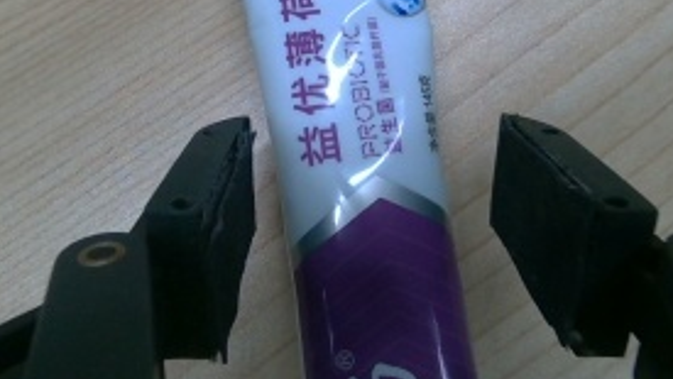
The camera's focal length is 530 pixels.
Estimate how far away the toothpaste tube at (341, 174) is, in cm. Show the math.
True size ≈ 3.2 cm
Edge pixels: (280, 182), (440, 163)
Size in the image = sqrt((440 - 280)^2 + (182 - 163)^2) = 161 px
Depth = focal length * true size / size in the image = 530 * 3.2 / 161 = 10.5 cm
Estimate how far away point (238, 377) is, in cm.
11.9
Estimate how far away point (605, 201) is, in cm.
6.9
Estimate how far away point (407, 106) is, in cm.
10.8
